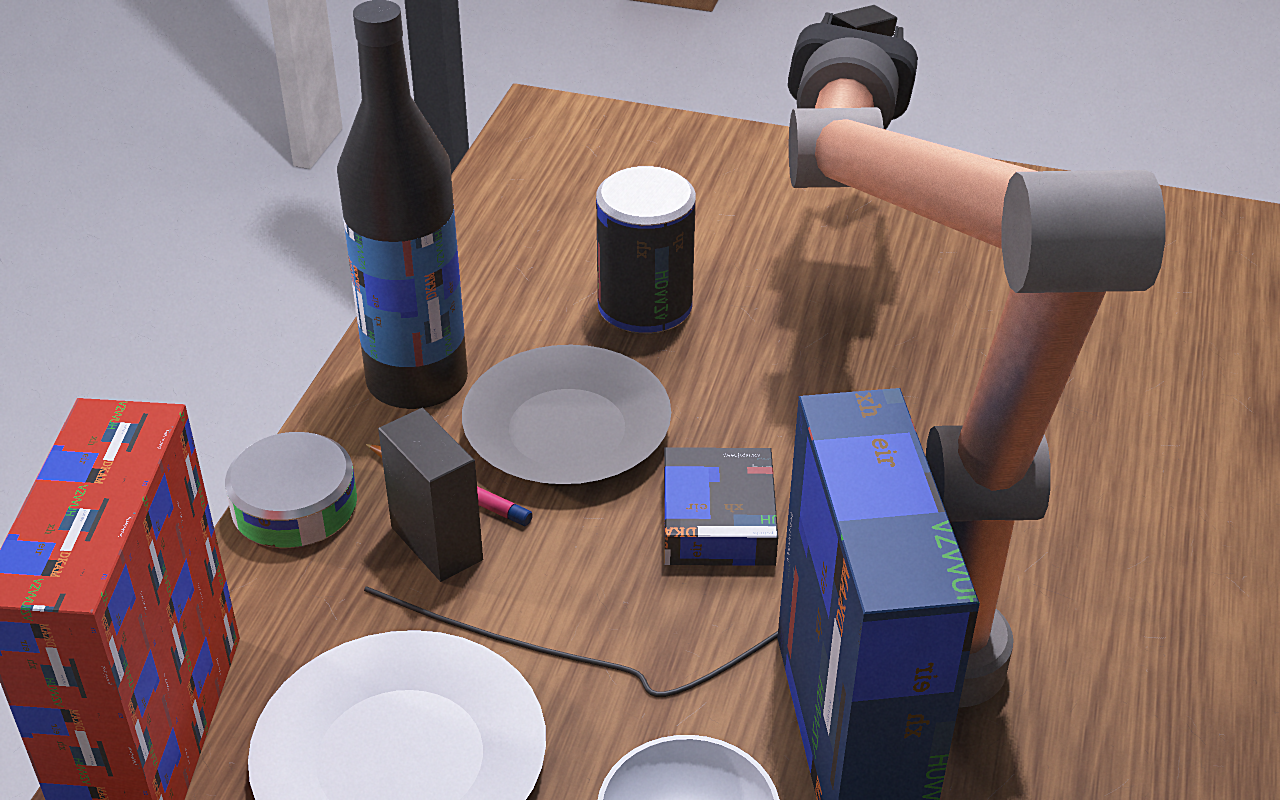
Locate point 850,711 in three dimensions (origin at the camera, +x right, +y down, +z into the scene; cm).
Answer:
(10.8, 15.9, 85.9)

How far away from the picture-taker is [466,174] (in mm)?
1458

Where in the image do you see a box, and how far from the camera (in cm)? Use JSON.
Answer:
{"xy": [431, 493], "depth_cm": 104.6}

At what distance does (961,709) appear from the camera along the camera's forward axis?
1023 mm

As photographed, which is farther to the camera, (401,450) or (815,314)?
(815,314)

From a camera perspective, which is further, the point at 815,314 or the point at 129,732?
the point at 815,314

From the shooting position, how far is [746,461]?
1.15 m

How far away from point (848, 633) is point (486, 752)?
0.26m

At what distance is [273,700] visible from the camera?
3.302ft

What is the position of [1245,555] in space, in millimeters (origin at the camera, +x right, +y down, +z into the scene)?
(404, 104, 1121)

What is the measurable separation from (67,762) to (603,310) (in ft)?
1.81

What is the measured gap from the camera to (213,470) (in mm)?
2489

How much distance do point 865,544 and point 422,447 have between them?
0.34m

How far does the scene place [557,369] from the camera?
124.4 cm

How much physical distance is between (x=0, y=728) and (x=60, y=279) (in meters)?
0.95

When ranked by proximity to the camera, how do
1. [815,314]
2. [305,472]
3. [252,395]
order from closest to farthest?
[305,472] → [815,314] → [252,395]

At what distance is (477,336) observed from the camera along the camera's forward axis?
129.1cm

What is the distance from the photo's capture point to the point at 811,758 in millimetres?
979
